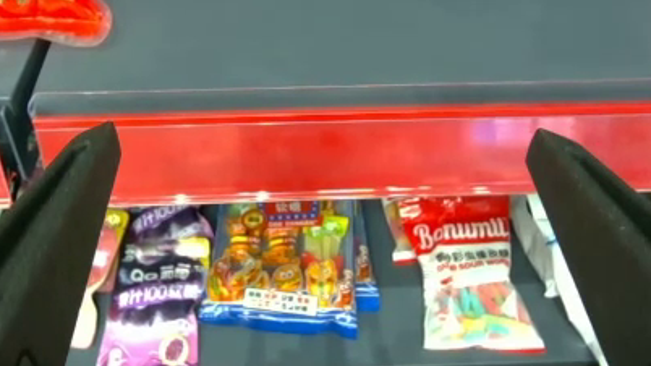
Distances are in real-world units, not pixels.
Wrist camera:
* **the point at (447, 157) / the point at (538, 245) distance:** 41.5cm
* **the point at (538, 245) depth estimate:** 59.0cm
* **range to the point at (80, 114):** 20.7cm
